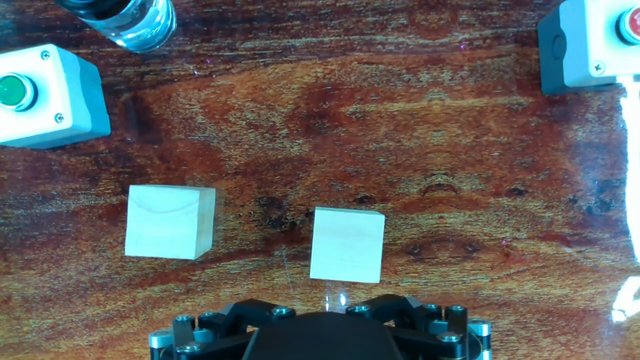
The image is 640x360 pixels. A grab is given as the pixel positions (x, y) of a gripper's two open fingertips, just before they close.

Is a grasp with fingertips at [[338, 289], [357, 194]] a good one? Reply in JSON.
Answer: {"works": true}

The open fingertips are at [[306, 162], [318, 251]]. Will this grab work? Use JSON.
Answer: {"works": false, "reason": "finger_hits_object"}

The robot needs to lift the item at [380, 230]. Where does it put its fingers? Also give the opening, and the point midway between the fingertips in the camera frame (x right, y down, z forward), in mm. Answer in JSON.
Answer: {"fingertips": [[300, 237], [388, 245]], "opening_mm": 80, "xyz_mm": [19, 50, 409]}

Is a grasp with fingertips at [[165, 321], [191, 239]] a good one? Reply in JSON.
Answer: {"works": false, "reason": "finger_hits_object"}

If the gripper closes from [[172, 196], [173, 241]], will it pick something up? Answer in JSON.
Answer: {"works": false, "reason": "too_narrow"}

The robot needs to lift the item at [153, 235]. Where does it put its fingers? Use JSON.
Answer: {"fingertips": [[124, 220], [223, 219]]}

